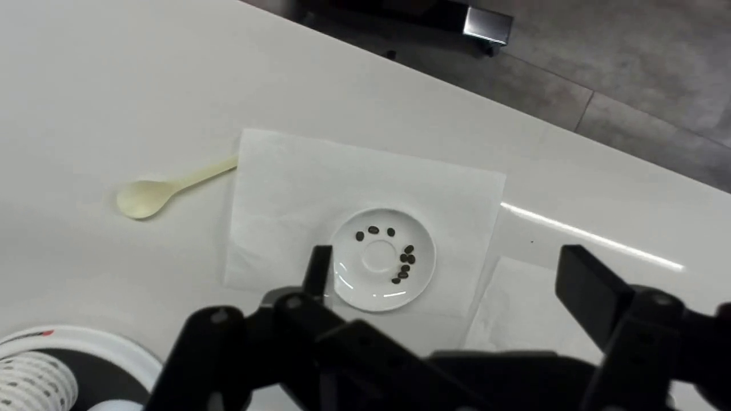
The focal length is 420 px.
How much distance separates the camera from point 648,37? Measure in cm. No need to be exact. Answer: Estimated at 122 centimetres.
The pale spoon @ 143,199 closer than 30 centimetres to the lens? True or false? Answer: False.
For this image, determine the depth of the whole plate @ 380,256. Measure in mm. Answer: I'd say 450 millimetres.
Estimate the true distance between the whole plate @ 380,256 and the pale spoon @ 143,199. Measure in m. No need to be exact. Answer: The distance is about 0.25 metres.
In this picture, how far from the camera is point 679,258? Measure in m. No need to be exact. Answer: 0.49 metres from the camera.
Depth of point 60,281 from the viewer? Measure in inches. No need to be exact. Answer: The camera is 17 inches from point 60,281.
